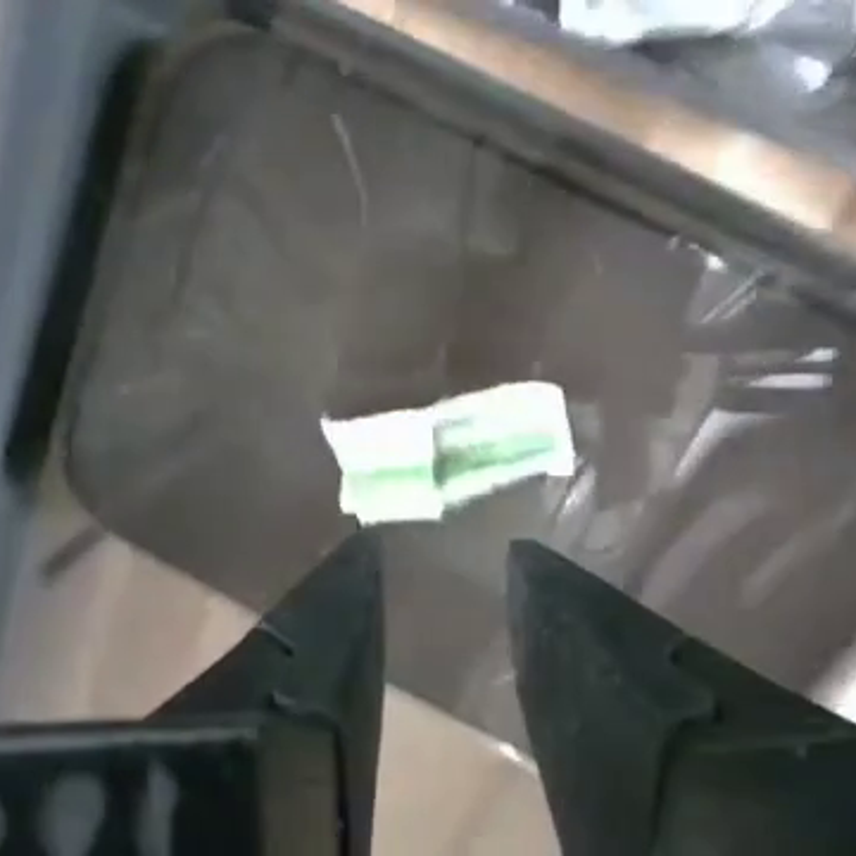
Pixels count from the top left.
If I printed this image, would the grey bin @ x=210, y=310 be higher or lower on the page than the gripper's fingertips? higher
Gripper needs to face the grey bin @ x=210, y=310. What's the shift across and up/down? left by 1.9 inches, up by 1.0 inches
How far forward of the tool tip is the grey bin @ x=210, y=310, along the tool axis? 2.7 inches
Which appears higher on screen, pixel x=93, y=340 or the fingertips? pixel x=93, y=340
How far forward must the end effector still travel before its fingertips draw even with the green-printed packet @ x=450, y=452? 1.8 inches
